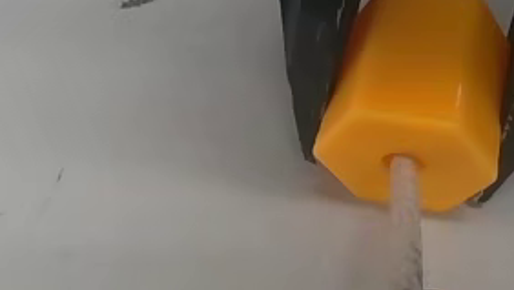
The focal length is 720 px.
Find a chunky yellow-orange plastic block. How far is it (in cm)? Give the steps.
Position in the image: (416, 95)
Edge pixels: (339, 80), (500, 110)
Size in the image = sqrt((500 - 339)^2 + (110 - 80)^2) = 164 px
True size: about 2.8 cm
Depth = focal length * true size / size in the image = 720 * 2.8 / 164 = 12.3 cm
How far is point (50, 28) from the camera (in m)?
0.16
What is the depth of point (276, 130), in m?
0.14
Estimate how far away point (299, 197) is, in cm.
13.7
